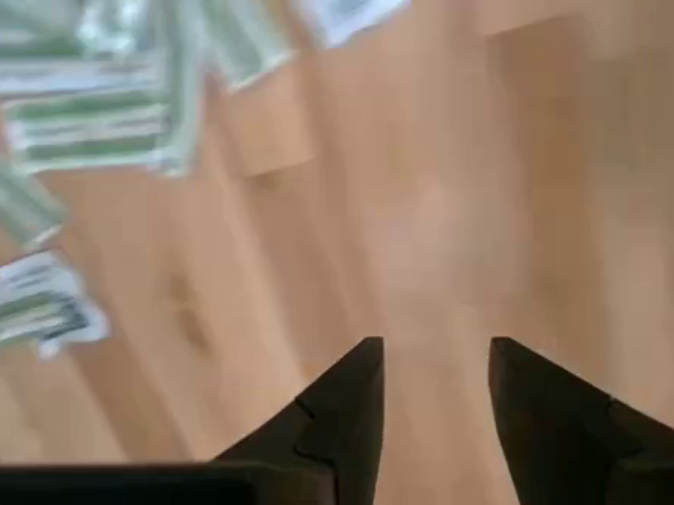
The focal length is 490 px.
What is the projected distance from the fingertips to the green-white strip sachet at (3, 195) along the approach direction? 15.0 centimeters
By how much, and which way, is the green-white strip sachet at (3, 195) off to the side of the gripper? left: 21.3 centimeters
